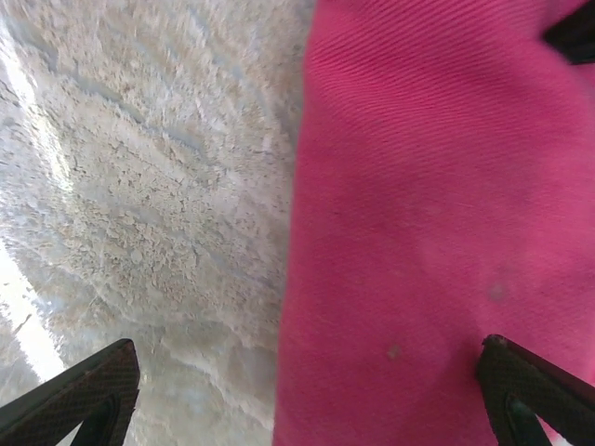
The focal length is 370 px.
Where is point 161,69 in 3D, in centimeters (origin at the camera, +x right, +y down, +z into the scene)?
(-4.3, -4.8, 11.1)

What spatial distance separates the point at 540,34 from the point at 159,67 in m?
0.106

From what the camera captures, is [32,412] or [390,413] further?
[390,413]

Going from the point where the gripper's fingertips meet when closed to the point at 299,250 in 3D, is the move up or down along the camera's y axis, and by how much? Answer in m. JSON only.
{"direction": "up", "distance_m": 0.027}

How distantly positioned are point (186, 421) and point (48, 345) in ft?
0.186

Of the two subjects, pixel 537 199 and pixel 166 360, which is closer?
pixel 537 199

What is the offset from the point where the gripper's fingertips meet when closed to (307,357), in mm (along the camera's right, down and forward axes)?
(0, 3, 9)

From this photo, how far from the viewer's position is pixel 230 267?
5.19 inches

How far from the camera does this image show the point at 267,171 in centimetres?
12.9

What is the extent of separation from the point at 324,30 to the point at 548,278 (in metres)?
0.094

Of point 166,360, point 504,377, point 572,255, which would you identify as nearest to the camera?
point 504,377

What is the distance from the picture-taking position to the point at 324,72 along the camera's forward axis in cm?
10.1

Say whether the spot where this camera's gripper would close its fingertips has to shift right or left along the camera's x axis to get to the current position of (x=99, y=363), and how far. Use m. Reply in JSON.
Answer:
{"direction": "left", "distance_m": 0.045}

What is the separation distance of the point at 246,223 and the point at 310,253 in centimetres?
3.5

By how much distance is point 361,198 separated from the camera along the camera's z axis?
0.100m

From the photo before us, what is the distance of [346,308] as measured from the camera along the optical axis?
4.01 inches

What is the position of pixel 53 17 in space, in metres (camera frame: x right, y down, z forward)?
(-0.068, -0.057, 0.100)

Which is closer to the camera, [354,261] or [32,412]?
[32,412]

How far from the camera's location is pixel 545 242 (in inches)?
4.03

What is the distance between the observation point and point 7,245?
0.107 metres

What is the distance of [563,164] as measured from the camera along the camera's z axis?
3.91 inches

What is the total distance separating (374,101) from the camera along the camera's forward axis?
0.097 meters

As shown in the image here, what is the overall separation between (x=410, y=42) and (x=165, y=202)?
87mm

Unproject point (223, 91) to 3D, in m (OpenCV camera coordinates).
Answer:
(-0.025, -0.043, 0.119)

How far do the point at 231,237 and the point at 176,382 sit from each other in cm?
5.8

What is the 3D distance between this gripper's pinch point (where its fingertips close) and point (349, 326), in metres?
0.015

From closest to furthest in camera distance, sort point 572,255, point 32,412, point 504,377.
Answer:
point 32,412, point 504,377, point 572,255
